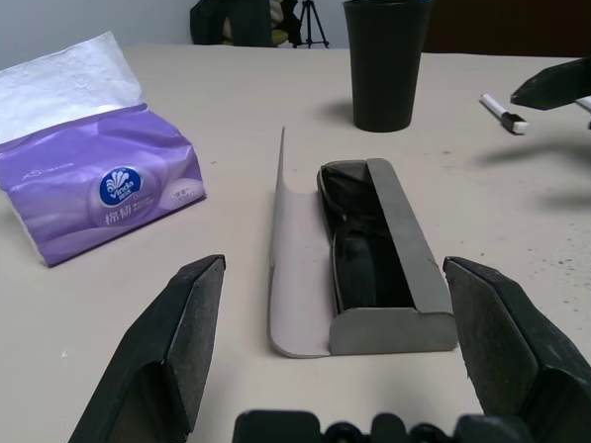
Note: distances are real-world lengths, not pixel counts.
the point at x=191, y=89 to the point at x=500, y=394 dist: 60.4 centimeters
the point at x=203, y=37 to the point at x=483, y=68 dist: 133.2 centimeters
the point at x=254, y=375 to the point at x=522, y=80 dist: 52.5 centimeters
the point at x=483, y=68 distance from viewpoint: 56.9 centimeters
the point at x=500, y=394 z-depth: 8.4 centimeters
